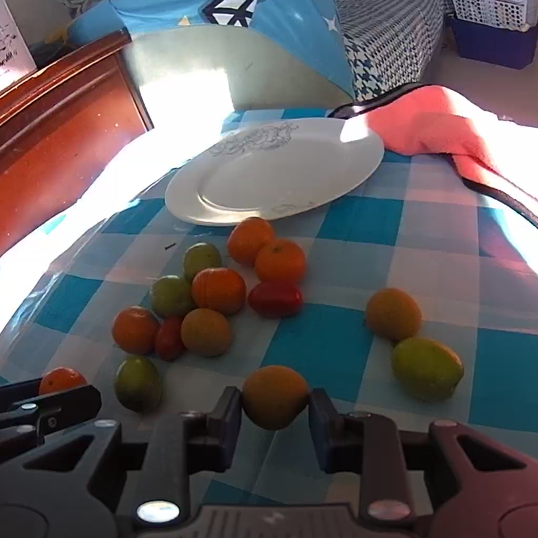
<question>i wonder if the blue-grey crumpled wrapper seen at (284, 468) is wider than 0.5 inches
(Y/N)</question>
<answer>Not in this picture.</answer>
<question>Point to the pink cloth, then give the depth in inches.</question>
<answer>(452, 135), 10.7 inches</answer>
